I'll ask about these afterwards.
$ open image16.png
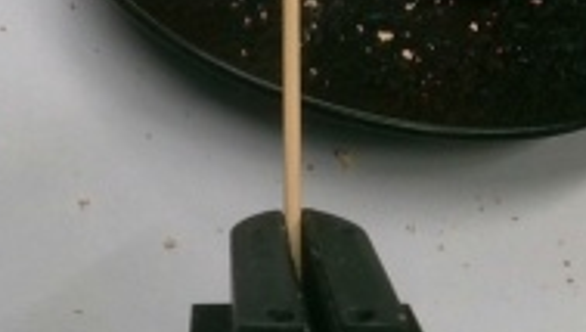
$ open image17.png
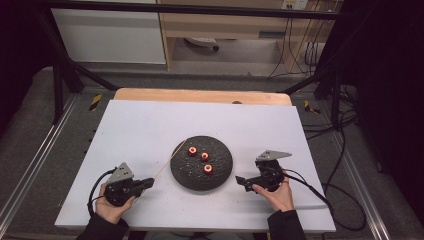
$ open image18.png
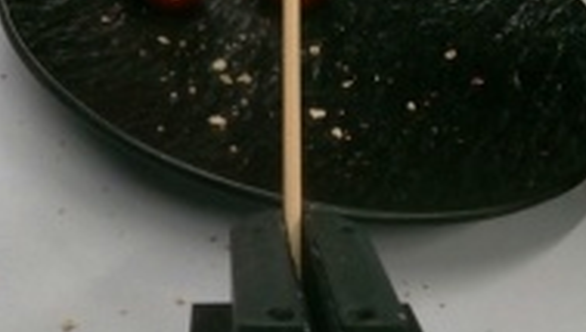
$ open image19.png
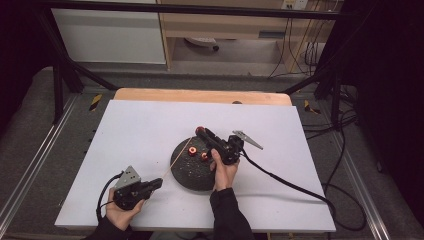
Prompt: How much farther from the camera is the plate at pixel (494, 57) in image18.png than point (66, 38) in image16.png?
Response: 2.0 in

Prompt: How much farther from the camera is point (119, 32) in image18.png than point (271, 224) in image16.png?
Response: 4.3 in

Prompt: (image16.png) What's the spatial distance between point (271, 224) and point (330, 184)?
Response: 3.3 in

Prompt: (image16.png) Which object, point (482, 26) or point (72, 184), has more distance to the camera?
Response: point (482, 26)

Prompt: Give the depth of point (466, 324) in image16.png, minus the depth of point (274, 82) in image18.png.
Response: -2.0 in

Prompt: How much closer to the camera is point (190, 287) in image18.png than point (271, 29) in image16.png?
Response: 1.5 in

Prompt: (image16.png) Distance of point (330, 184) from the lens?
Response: 7.2 in

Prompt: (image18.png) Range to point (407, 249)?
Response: 7.4 in

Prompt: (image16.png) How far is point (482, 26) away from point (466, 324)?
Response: 4.2 in

